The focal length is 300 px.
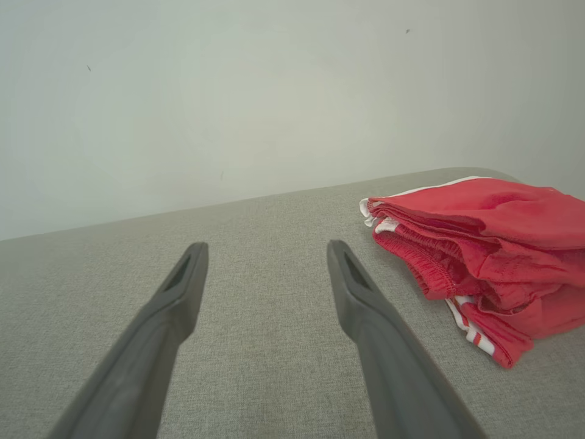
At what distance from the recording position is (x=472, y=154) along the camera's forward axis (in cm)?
62.9

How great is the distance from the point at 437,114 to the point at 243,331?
562 mm

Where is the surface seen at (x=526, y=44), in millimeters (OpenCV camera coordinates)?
(412, -308, 545)

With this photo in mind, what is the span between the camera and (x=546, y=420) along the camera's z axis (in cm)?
16.1

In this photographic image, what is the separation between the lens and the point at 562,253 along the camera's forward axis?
19.0 cm

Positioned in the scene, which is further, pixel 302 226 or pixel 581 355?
pixel 302 226

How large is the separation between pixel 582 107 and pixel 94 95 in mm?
940

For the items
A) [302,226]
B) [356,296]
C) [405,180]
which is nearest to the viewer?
[356,296]

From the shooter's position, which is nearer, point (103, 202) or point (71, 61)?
point (71, 61)

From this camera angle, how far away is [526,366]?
18.8cm

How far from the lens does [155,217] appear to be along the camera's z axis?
47.5cm

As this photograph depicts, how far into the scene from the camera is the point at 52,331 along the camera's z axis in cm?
26.0

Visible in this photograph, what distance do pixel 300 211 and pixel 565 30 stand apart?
57.9 cm

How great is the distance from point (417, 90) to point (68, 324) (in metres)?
0.642

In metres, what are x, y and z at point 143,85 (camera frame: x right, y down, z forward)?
(-0.277, -0.249, 0.555)

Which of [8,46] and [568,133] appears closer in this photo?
[8,46]

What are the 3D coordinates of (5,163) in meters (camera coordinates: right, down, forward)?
(-0.616, -0.122, 0.602)

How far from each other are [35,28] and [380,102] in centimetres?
63.6

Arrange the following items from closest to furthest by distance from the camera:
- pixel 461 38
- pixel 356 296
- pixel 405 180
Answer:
pixel 356 296
pixel 405 180
pixel 461 38

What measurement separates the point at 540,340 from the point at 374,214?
0.156m

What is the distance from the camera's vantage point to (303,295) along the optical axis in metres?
0.262

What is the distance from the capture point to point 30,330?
0.265m

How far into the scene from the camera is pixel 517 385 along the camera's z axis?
17.9 centimetres
